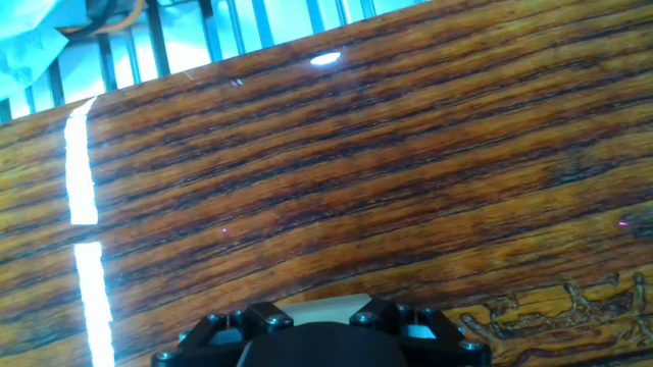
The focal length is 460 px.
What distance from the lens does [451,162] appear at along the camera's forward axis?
1.109ft

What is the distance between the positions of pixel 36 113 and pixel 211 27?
144 mm

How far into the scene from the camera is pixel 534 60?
346mm

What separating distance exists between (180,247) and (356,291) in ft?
0.428

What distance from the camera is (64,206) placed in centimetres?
33.5

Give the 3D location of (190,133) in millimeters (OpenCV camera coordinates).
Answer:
(-103, -34, 340)

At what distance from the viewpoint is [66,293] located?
12.94 inches

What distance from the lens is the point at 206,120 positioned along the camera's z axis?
13.43 inches

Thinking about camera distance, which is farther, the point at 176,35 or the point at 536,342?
the point at 176,35

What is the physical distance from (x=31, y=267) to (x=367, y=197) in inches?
9.70

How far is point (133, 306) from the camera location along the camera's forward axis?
1.076 ft

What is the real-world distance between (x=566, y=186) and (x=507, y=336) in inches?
4.59

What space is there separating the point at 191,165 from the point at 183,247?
0.059 m

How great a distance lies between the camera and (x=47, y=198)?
33.5cm

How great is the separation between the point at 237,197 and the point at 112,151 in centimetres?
9.7

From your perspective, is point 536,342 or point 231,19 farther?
point 231,19

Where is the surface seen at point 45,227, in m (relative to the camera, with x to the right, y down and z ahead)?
(-0.205, 0.035, 0.333)

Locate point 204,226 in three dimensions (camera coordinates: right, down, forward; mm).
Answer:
(-91, 34, 334)

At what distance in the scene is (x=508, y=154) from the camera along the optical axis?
0.339m

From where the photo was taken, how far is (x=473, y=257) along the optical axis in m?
0.332
